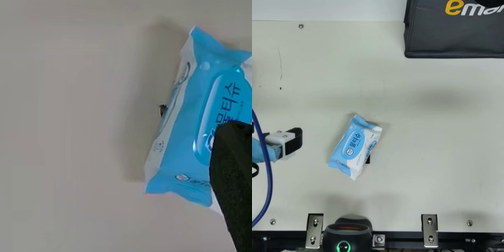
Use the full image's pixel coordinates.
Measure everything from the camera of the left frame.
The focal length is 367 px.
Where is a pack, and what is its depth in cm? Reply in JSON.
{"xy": [207, 116], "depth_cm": 28.9}
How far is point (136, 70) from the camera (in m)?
0.341
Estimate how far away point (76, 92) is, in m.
0.328
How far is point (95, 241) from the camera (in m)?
0.314
